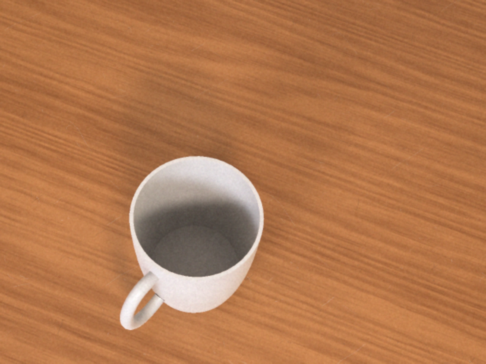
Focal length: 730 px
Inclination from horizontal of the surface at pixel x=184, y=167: 90°
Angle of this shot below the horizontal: 65°
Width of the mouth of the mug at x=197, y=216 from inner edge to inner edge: 3.7 inches
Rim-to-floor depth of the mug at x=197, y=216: 4.7 inches
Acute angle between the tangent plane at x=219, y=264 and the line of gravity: 90°
